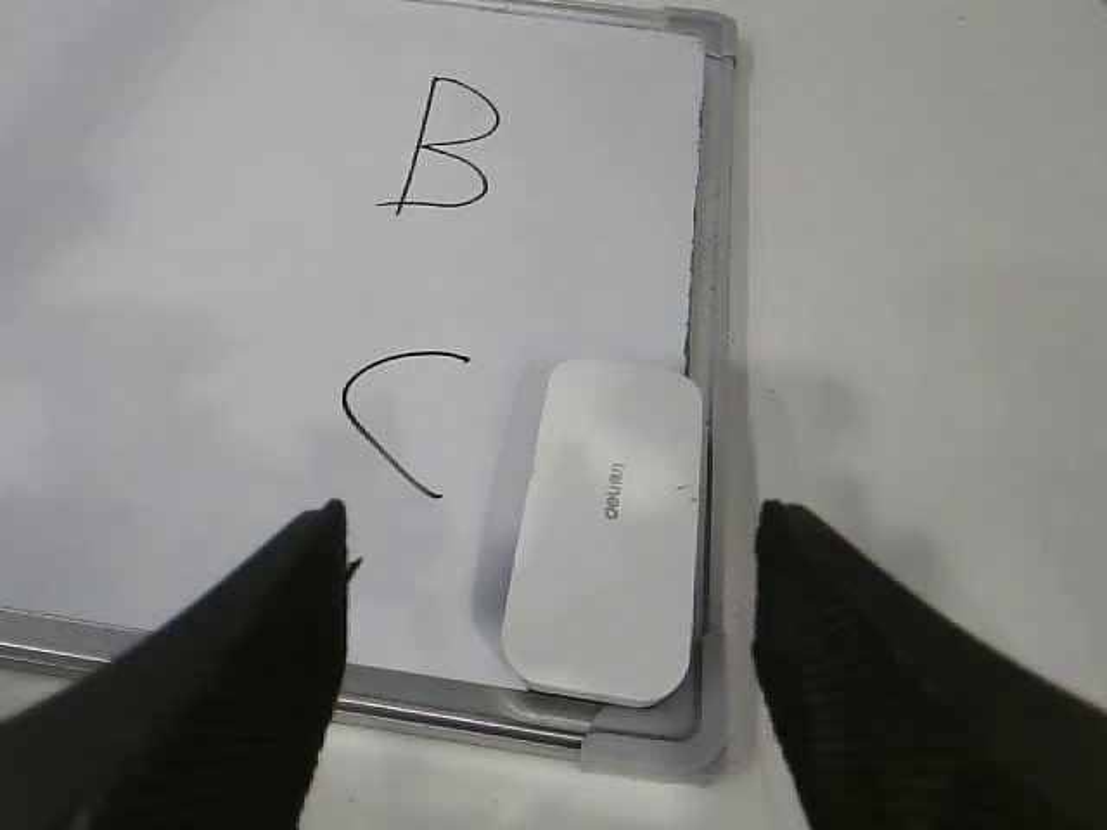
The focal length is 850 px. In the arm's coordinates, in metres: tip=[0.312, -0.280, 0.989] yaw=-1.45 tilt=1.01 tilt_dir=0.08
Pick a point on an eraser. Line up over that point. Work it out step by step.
Eraser: at (606, 526)
Going straight down, the gripper lands at: (507, 780)
Error right in the image ≈ 0.031 m
Error up in the image ≈ 0.072 m
Image right, in the arm's axes = (cos(yaw), sin(yaw)) = (cos(-1.45), sin(-1.45)) = (0.121, -0.993)
Image up, in the arm's axes = (-sin(yaw), cos(yaw)) = (0.993, 0.121)
Move = error right * image right + error up * image up = 0.031 * (0.121, -0.993) + 0.072 * (0.993, 0.121) = (0.075, -0.022) m
Target = tip + move = (0.312, -0.280) + (0.075, -0.022) = (0.387, -0.302) m
Length of the move = sqrt(0.075^2 + (-0.022)^2) = 0.078 m
Lined up to begin with (within 0.02 m)? 0.078 >= 0.02, so no
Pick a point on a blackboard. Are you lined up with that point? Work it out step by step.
Blackboard: at (173, 260)
Going straight down, the gripper lands at: (507, 780)
Error right in the image ≈ -0.157 m
Error up in the image ≈ 0.223 m
Image right, in the arm's axes = (cos(yaw), sin(yaw)) = (cos(-1.45), sin(-1.45)) = (0.121, -0.993)
Image up, in the arm's axes = (-sin(yaw), cos(yaw)) = (0.993, 0.121)
Move = error right * image right + error up * image up = -0.157 * (0.121, -0.993) + 0.223 * (0.993, 0.121) = (0.202, 0.183) m
Target = tip + move = (0.312, -0.280) + (0.202, 0.183) = (0.514, -0.097) m
Length of the move = sqrt(0.202^2 + 0.183^2) = 0.273 m
Lined up (within 0.02 m)? 0.273 >= 0.02, so no
